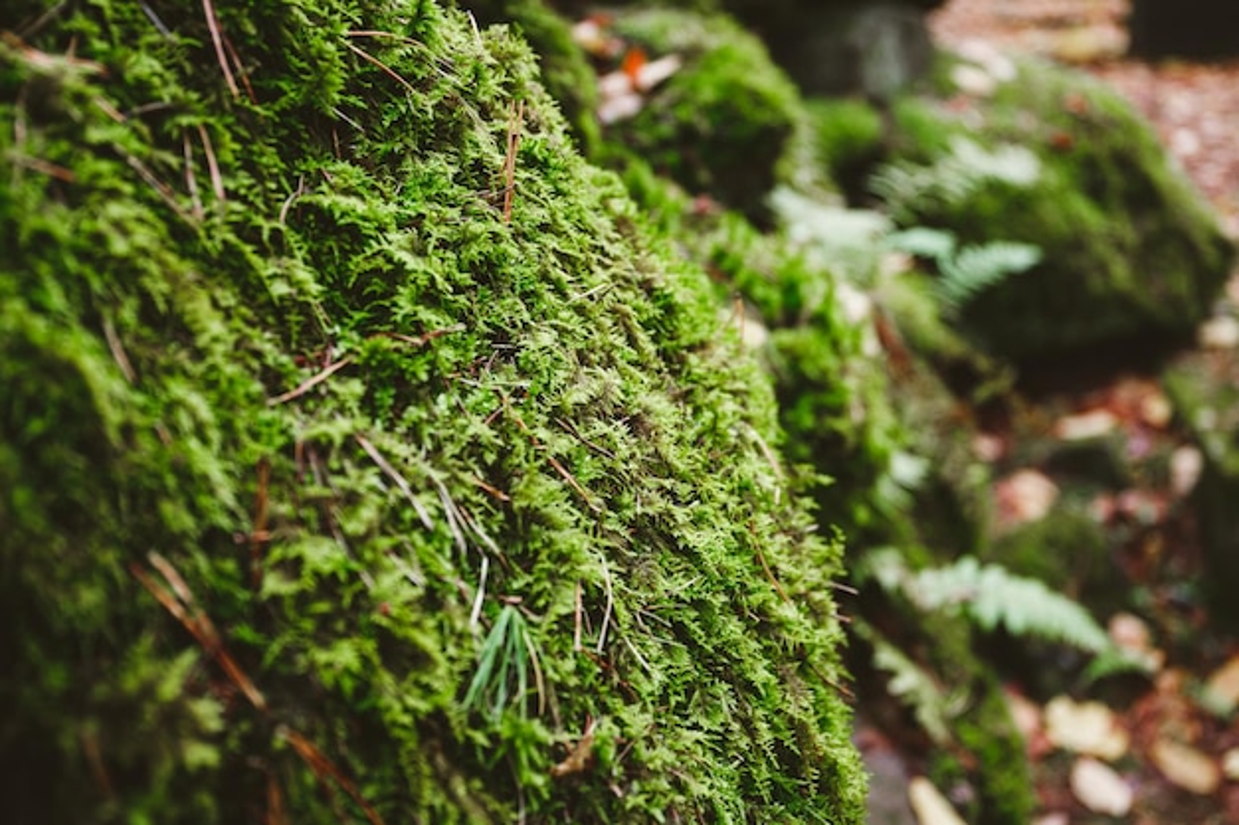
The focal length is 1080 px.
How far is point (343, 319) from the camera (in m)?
0.555
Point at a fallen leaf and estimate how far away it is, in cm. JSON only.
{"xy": [1085, 729], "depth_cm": 109.7}
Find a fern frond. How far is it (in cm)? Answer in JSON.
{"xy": [1008, 604], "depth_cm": 99.4}
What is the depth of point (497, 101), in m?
0.629
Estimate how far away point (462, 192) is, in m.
0.599
